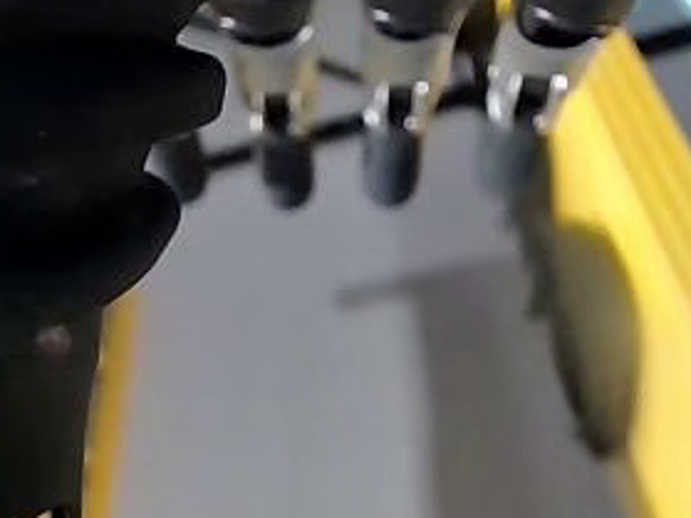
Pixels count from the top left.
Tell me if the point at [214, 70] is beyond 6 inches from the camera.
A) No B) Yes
A
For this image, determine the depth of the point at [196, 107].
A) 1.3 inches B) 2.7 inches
B
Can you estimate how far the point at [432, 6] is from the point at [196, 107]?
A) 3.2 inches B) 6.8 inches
A
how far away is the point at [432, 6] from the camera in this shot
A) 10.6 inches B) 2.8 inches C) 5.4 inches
C
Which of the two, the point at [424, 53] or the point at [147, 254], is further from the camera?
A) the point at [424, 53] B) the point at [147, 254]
A
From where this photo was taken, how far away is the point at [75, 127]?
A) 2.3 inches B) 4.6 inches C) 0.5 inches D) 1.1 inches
A
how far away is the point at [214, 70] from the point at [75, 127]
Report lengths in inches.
0.8 inches
